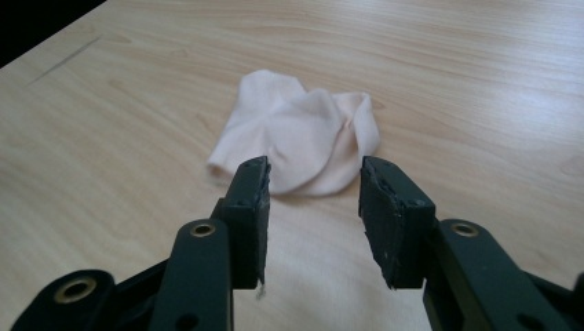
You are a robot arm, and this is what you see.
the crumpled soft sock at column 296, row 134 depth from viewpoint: 17.7 cm
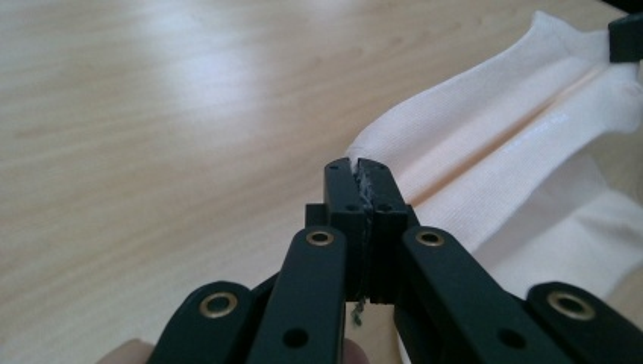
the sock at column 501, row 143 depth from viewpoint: 14.8 cm
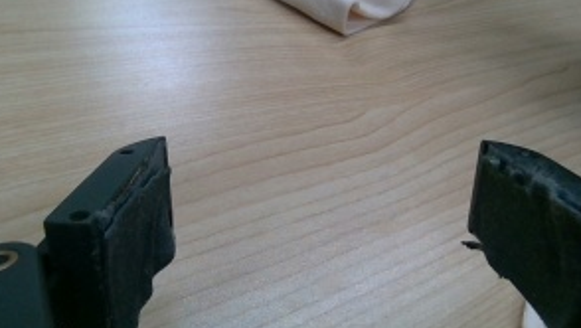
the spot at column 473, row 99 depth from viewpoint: 21.9 cm
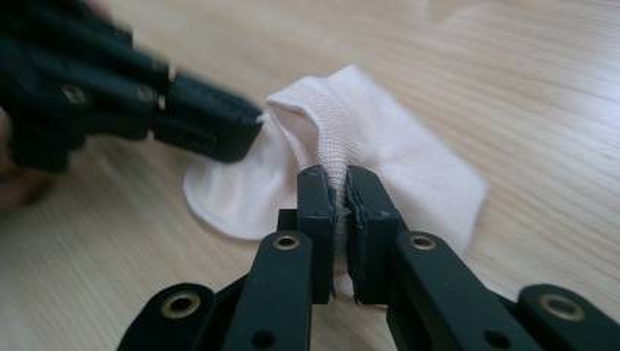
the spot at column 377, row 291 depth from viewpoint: 7.6 cm
